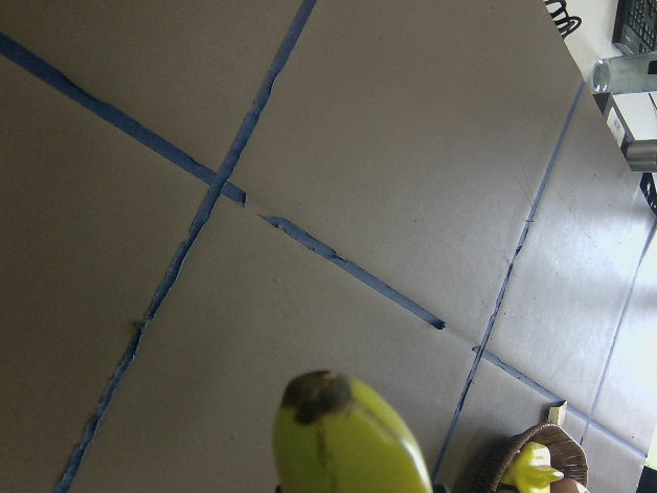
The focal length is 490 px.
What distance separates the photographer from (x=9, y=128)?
0.854 ft

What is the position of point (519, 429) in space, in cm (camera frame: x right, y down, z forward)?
(26.5, 25.4, 67.3)

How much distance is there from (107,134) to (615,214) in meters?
0.787

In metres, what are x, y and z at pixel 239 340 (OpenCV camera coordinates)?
(-0.068, 0.071, 0.368)

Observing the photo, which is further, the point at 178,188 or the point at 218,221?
the point at 218,221

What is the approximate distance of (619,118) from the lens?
2.774 ft

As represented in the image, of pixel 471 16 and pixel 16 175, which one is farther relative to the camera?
pixel 471 16

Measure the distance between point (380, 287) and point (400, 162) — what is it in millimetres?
119

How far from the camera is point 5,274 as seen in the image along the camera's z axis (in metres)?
0.267

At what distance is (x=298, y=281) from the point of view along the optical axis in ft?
1.304

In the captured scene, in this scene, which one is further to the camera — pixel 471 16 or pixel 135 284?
pixel 471 16

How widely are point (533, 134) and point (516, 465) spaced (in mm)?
405

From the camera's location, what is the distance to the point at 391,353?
1.584ft

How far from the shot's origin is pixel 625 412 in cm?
94.8

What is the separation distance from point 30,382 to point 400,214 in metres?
0.323

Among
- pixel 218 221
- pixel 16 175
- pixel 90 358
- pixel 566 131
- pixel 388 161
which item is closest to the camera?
pixel 16 175

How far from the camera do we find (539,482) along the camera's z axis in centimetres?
58.5

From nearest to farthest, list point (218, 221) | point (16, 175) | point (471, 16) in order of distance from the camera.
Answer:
point (16, 175) → point (218, 221) → point (471, 16)

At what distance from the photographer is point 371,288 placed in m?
0.453

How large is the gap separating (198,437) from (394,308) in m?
0.216

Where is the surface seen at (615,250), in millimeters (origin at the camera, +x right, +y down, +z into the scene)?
(482, 7, 816)

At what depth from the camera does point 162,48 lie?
1.006ft

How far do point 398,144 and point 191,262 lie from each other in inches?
8.76
